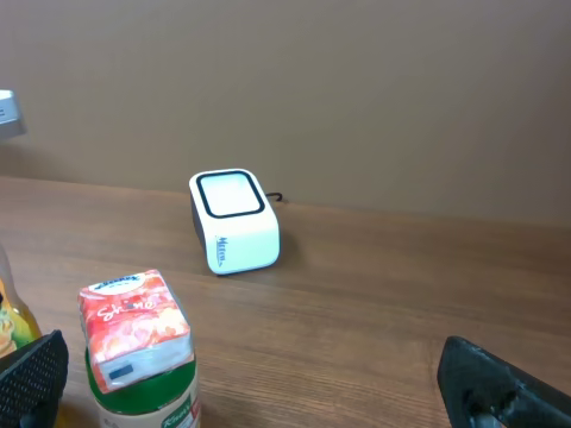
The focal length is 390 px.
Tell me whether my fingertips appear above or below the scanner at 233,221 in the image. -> below
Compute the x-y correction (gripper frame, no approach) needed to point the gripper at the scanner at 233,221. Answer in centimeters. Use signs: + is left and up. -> 2.4, -12.1
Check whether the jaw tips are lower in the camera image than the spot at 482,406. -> no
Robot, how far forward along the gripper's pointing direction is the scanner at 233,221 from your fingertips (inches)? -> 12.8
